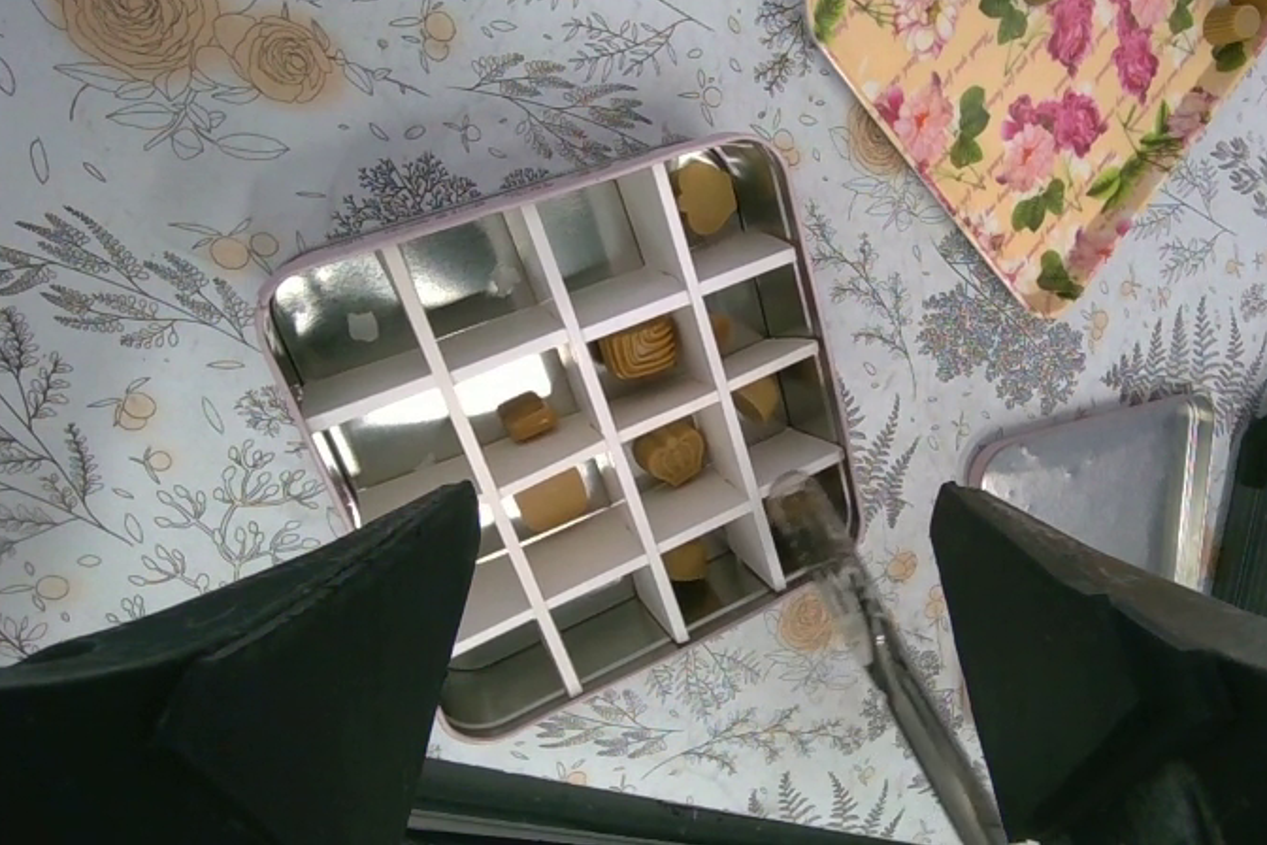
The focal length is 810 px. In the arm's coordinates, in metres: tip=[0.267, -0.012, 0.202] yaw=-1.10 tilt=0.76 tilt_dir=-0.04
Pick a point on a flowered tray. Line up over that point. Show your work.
Flowered tray: pixel (1045, 102)
Where the gripper would land: (514, 356)
Gap right in the picture ≈ 0.261 m
Gap up in the picture ≈ 0.107 m
Picture right, in the arm's axes = (cos(yaw), sin(yaw)) = (cos(-1.10), sin(-1.10)) = (0.454, -0.891)
Picture up, in the arm's axes = (-sin(yaw), cos(yaw)) = (0.891, 0.454)
Move = gap right × picture right + gap up × picture up = 0.261 × (0.454, -0.891) + 0.107 × (0.891, 0.454) = (0.214, -0.184) m
New position = tip + move = (0.267, -0.012) + (0.214, -0.184) = (0.481, -0.196) m
Distance to move = √(0.214² + (-0.184)²) = 0.282 m
Already lined up (within 0.02 m)? 0.282 ≥ 0.02, so no
